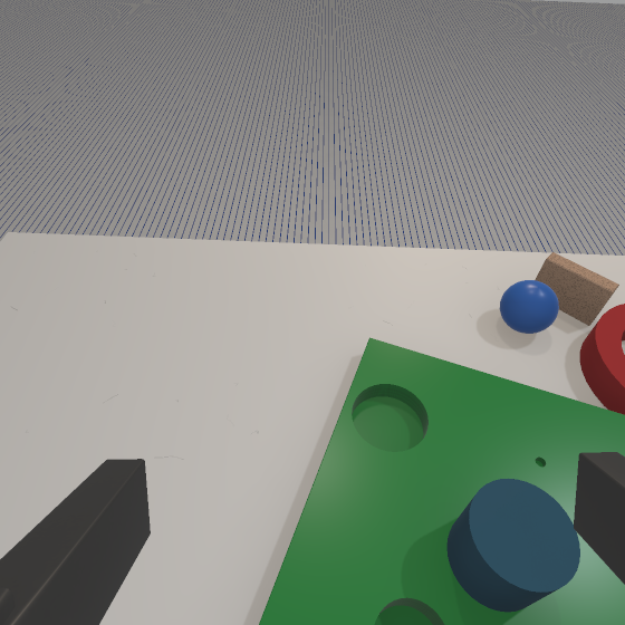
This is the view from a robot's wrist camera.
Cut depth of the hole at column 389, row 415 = 0.6 in
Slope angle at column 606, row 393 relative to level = 90°
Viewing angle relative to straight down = 43°
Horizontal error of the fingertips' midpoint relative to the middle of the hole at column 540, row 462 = 5.6 in
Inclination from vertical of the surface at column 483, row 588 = 0°
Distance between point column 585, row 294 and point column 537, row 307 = 2.1 in
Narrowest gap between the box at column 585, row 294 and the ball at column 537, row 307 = 0.7 in
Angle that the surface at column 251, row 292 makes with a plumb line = 90°
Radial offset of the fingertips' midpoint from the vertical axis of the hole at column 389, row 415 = 4.3 in
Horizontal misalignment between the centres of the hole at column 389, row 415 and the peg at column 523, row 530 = 3.5 in
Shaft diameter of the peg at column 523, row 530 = 1.8 in
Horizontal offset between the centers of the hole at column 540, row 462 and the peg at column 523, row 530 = 2.5 in
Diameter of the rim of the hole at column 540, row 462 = 0.2 in
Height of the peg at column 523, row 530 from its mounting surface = 1.5 in
